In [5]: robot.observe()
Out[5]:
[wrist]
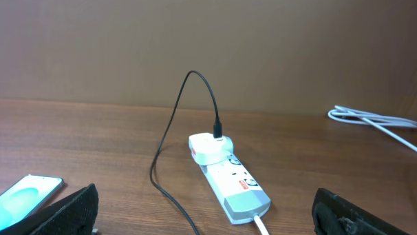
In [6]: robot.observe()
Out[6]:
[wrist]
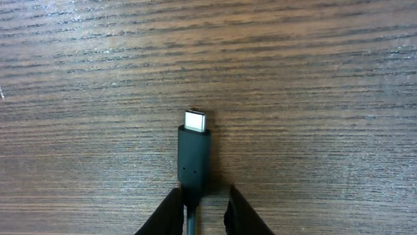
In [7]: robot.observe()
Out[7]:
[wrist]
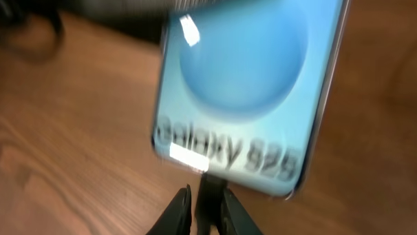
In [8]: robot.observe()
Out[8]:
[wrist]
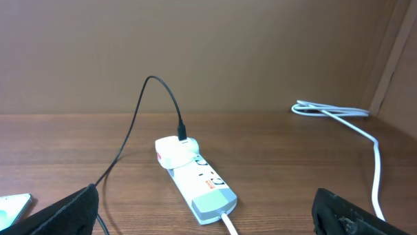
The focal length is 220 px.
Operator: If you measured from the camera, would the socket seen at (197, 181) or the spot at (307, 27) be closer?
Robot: The socket seen at (197, 181)
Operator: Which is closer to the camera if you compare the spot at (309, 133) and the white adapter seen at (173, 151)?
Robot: The white adapter seen at (173, 151)
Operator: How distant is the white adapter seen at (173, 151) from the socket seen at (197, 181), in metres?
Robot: 0.060 metres
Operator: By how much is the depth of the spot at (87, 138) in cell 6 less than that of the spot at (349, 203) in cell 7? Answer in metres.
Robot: 0.133 metres
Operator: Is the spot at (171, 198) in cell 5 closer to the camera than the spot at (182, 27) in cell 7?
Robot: No
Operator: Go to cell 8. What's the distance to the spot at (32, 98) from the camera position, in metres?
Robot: 0.594 metres
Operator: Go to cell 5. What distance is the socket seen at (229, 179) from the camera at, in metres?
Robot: 0.345 metres
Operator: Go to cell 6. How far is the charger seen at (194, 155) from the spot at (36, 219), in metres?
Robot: 0.095 metres
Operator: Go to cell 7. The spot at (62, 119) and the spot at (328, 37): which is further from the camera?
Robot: The spot at (62, 119)
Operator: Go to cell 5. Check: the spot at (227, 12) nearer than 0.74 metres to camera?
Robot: Yes
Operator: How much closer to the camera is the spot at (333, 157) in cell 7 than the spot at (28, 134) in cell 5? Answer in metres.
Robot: 0.246 metres
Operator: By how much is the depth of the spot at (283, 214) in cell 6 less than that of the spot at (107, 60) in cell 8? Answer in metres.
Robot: 0.472 metres
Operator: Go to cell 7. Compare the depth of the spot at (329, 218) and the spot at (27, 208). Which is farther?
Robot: The spot at (27, 208)
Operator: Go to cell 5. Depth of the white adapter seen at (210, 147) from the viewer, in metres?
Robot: 0.366 metres
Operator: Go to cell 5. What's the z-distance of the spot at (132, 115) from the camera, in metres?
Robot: 0.585 metres
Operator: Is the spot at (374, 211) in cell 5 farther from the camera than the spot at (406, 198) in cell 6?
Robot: Yes
